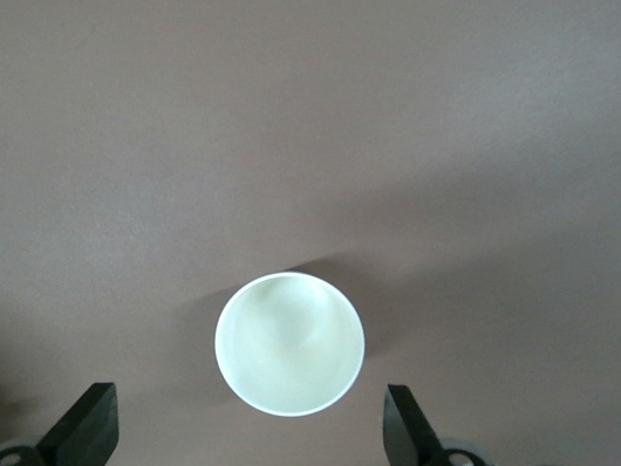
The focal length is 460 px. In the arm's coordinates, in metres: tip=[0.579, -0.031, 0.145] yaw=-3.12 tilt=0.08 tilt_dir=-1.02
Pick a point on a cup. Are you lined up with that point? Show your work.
Cup: at (289, 333)
Going straight down, the gripper lands at: (273, 325)
Offset right in the picture: about 0.011 m
Offset up in the picture: about -0.006 m
Picture right, in the arm's axes = (cos(yaw), sin(yaw)) = (cos(-3.12), sin(-3.12)) = (-1.000, -0.022)
Picture up, in the arm's axes = (-sin(yaw), cos(yaw)) = (0.022, -1.000)
Move = offset right * picture right + offset up * picture up = 0.011 * (-1.000, -0.022) + (-0.006) * (0.022, -1.000) = (-0.011, 0.006) m
New position = tip + move = (0.579, -0.031) + (-0.011, 0.006) = (0.568, -0.025) m
Length of the move = sqrt((-0.011)^2 + 0.006^2) = 0.013 m
Lined up (within 0.02 m)? 0.013 < 0.02, so yes
